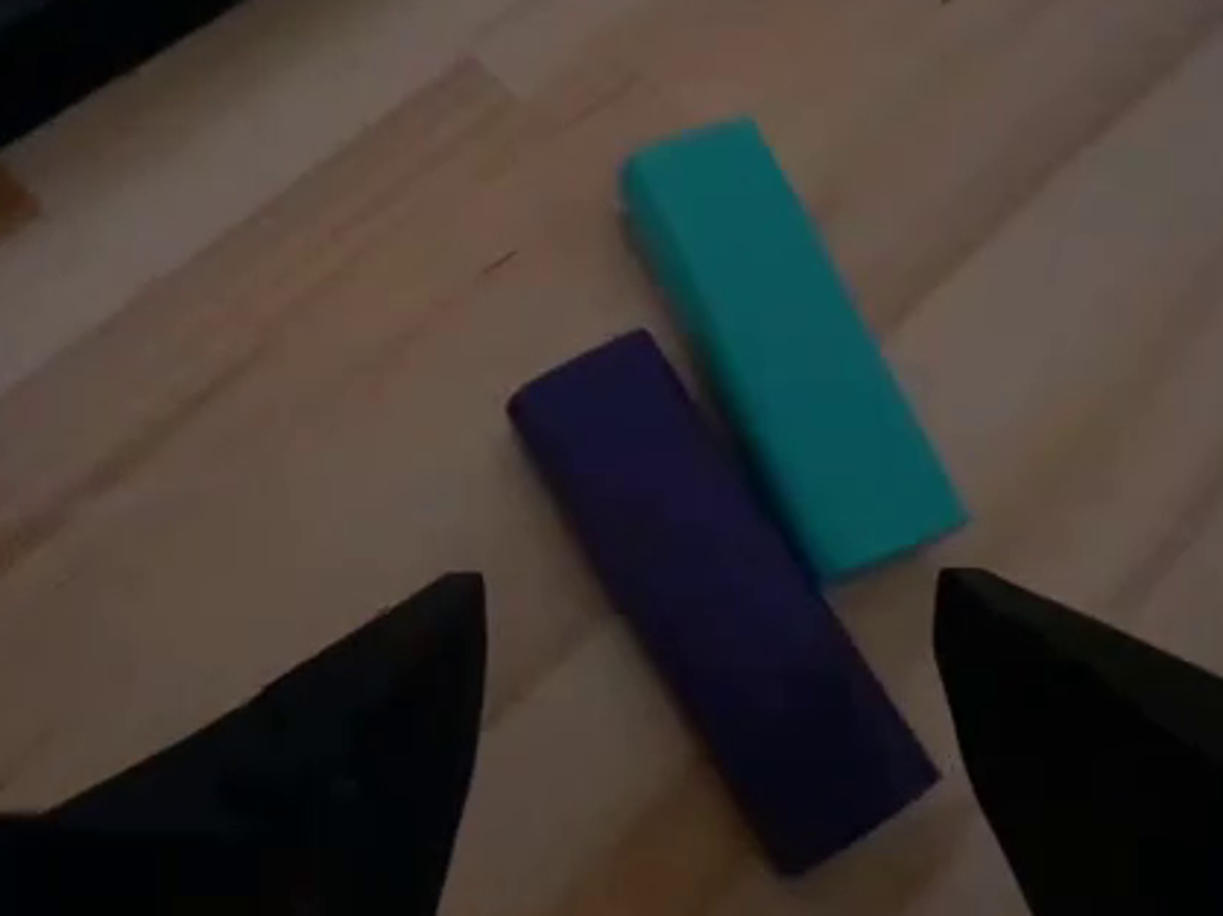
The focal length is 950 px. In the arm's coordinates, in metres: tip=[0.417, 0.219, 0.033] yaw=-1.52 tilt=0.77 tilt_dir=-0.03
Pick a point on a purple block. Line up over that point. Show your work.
Purple block: at (712, 601)
Where the gripper would land: (700, 638)
Gap right in the picture: about 0.001 m
Gap up in the picture: about 0.005 m
Picture right, in the arm's axes = (cos(yaw), sin(yaw)) = (cos(-1.52), sin(-1.52)) = (0.051, -0.999)
Picture up, in the arm's axes = (-sin(yaw), cos(yaw)) = (0.999, 0.051)
Move = gap right * picture right + gap up * picture up = 0.001 * (0.051, -0.999) + 0.005 * (0.999, 0.051) = (0.005, -0.001) m
Goal = tip + move = (0.417, 0.219) + (0.005, -0.001) = (0.422, 0.218) m
Distance to move = sqrt(0.005^2 + (-0.001)^2) = 0.005 m
Already lined up (within 0.02 m)? 0.005 < 0.02, so yes
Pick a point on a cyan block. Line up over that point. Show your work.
Cyan block: at (788, 352)
Where the gripper would land: (700, 638)
Gap right in the picture: about 0.013 m
Gap up in the picture: about 0.040 m
Picture right, in the arm's axes = (cos(yaw), sin(yaw)) = (cos(-1.52), sin(-1.52)) = (0.051, -0.999)
Picture up, in the arm's axes = (-sin(yaw), cos(yaw)) = (0.999, 0.051)
Move = gap right * picture right + gap up * picture up = 0.013 * (0.051, -0.999) + 0.040 * (0.999, 0.051) = (0.041, -0.011) m
Goal = tip + move = (0.417, 0.219) + (0.041, -0.011) = (0.458, 0.208) m
Distance to move = sqrt(0.041^2 + (-0.011)^2) = 0.042 m
Already lined up (within 0.02 m)? 0.042 >= 0.02, so no
